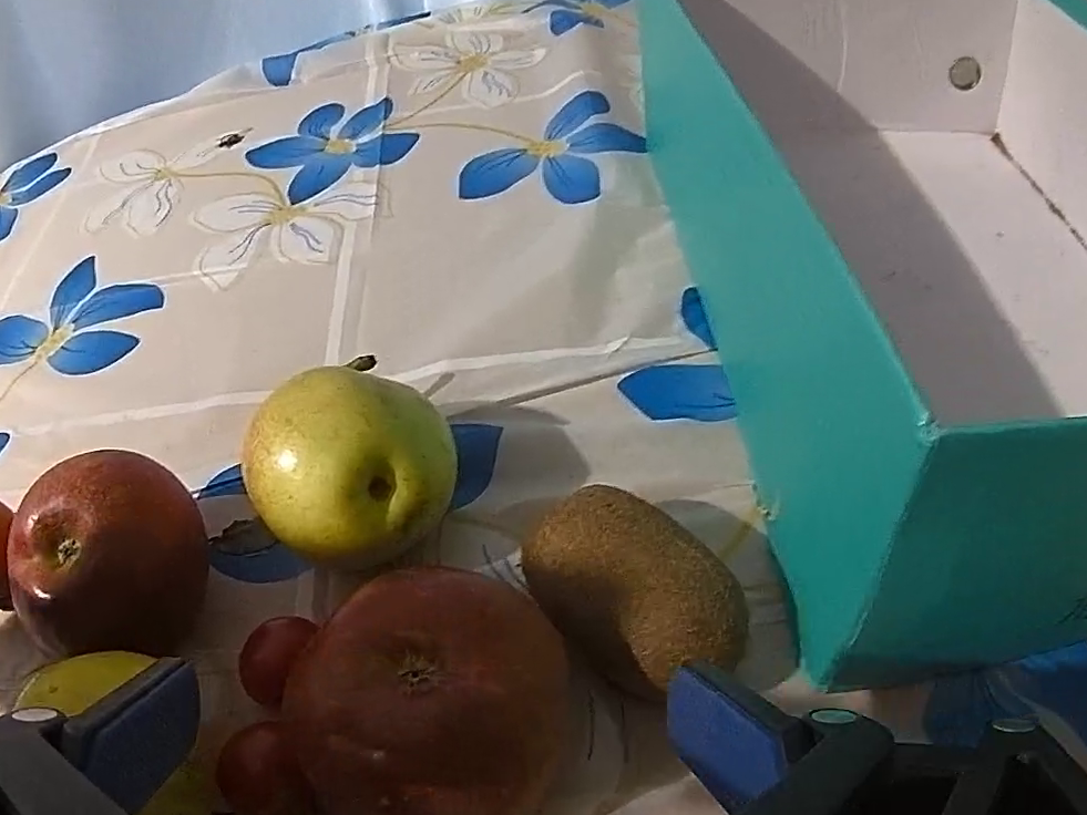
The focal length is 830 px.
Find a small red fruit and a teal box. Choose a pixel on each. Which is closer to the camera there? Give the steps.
Small red fruit: at (262, 663), depth ≈ 22.1 cm
Teal box: at (1001, 278), depth ≈ 28.2 cm
Depths: 22.1 < 28.2
Closer: small red fruit
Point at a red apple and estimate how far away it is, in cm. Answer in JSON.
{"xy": [108, 548], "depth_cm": 22.1}
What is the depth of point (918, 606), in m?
0.162
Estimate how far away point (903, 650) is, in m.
0.180
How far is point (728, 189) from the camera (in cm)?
22.5
